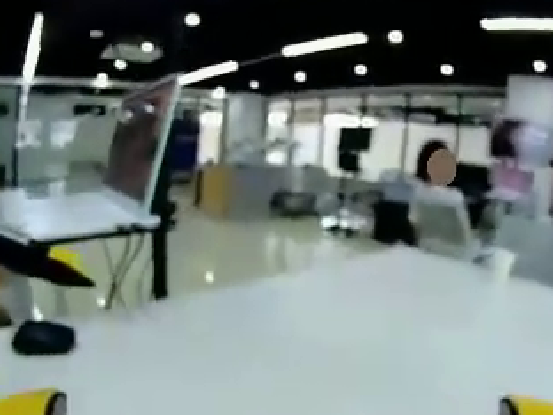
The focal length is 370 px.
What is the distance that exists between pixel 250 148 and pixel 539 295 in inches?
238.64

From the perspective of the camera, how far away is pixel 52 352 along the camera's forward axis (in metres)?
0.424

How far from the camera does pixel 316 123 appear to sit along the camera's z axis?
6.718 metres

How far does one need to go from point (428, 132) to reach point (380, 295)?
631.5 cm

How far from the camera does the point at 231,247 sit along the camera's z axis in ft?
15.307

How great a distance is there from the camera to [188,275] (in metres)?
3.613

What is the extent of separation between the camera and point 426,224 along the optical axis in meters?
2.646

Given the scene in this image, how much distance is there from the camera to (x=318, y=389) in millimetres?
445

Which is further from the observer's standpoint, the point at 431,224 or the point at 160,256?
the point at 431,224

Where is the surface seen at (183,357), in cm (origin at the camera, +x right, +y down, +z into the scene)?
(-13.1, 20.9, 48.9)

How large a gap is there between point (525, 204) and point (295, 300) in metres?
3.142

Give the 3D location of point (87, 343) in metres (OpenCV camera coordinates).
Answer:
(-0.281, 0.197, 0.484)

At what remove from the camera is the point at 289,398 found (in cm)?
42.4

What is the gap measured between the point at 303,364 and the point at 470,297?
0.523 metres

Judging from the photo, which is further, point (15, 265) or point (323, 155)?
point (323, 155)

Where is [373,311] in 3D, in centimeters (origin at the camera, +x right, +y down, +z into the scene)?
(19.0, 20.2, 70.4)

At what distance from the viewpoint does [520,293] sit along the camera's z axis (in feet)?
2.756

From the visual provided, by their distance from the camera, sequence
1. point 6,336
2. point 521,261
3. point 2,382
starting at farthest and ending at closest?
point 521,261
point 6,336
point 2,382

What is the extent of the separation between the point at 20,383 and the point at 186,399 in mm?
218

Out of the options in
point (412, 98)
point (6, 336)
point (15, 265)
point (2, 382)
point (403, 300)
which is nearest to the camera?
point (15, 265)

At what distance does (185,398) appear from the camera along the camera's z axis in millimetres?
400

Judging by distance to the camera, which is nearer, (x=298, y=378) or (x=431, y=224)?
(x=298, y=378)

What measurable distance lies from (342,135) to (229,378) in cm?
528.4
